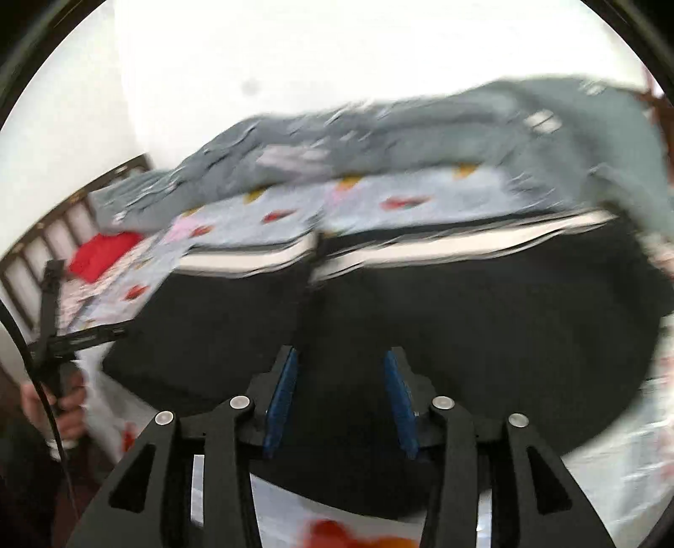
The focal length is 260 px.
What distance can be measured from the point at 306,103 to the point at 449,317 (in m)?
0.869

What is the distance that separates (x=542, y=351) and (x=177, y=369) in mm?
320

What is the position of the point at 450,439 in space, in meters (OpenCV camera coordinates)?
(0.031, 0.043, 0.060)

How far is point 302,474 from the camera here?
134mm

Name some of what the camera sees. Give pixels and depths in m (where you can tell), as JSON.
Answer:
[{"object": "wooden headboard", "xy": [51, 227]}, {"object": "pants", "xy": [485, 329], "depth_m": 0.171}]

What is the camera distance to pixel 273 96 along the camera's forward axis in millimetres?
721

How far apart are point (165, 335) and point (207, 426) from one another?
0.255 metres

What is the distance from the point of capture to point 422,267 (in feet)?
0.805

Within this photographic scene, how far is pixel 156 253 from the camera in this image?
0.545m

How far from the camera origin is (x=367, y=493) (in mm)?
118

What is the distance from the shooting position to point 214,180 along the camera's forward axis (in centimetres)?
65.4

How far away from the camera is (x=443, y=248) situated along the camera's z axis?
10.25 inches

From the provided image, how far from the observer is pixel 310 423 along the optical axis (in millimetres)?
160

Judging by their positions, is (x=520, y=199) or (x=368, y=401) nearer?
(x=368, y=401)

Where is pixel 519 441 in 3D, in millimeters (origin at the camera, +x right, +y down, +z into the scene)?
(53, 46, 54)

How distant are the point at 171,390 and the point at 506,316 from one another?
11.95 inches

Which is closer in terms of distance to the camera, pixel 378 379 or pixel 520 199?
pixel 378 379

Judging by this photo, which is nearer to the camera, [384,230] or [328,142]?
[384,230]
